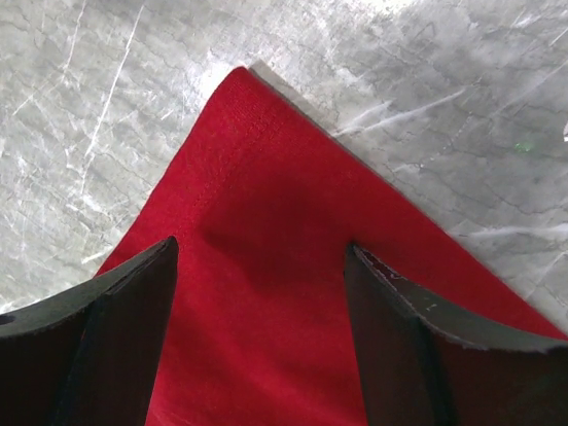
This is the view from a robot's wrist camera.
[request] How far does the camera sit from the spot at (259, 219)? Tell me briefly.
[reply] In camera coordinates, the spot at (259, 219) has a depth of 15.8 cm.
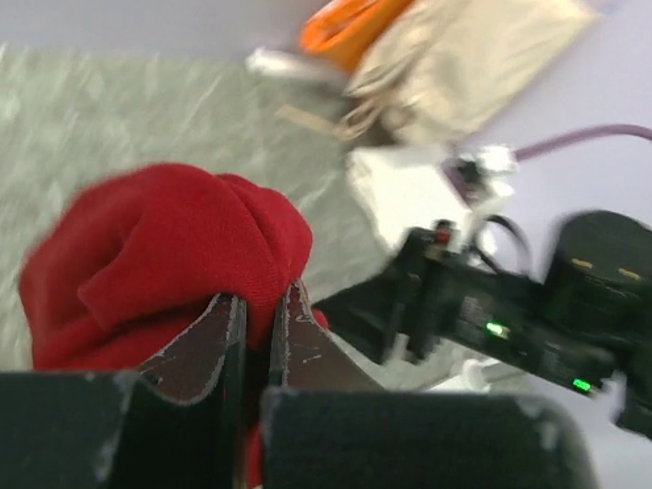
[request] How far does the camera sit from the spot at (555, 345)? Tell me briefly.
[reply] In camera coordinates, the spot at (555, 345) has a depth of 33.3 cm.
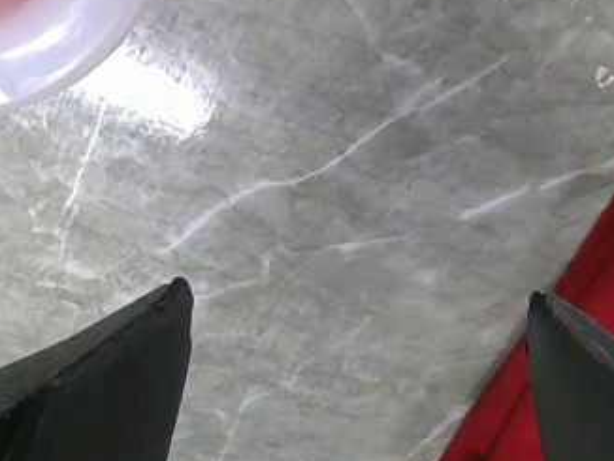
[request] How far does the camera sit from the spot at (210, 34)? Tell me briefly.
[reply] In camera coordinates, the spot at (210, 34) has a depth of 22.6 cm.
